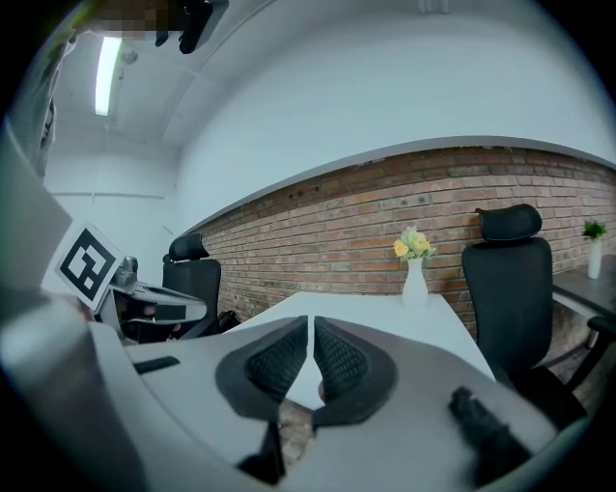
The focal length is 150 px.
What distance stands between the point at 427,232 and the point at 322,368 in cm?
74.4

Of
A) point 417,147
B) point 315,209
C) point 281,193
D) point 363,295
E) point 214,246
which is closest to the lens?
point 417,147

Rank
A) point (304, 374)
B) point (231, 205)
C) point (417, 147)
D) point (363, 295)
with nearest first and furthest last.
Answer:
point (304, 374) → point (417, 147) → point (363, 295) → point (231, 205)

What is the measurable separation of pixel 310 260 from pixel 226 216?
1.037 metres

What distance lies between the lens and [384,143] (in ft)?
1.681

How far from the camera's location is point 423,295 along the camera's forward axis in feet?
1.520

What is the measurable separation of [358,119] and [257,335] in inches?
33.79

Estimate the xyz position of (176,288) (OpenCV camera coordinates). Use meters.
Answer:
(-0.942, 0.307, 0.818)

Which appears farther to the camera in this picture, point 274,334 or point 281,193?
point 281,193

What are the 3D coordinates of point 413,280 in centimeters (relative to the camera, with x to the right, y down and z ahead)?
(41.4, 13.5, 49.1)

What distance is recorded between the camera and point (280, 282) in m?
1.036

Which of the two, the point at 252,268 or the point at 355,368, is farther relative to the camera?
the point at 252,268

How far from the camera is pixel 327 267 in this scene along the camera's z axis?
2.753ft

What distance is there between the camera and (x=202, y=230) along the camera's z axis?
1700 millimetres

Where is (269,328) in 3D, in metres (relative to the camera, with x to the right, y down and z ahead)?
(-0.025, 0.054, 0.087)

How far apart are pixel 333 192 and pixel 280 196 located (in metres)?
0.392

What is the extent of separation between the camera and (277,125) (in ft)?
2.594

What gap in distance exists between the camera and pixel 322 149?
659 mm

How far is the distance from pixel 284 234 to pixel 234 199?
50.9 centimetres

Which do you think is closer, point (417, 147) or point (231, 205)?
point (417, 147)

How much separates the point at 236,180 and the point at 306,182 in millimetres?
588

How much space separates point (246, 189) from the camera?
962mm

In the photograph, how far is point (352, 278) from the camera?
0.767m
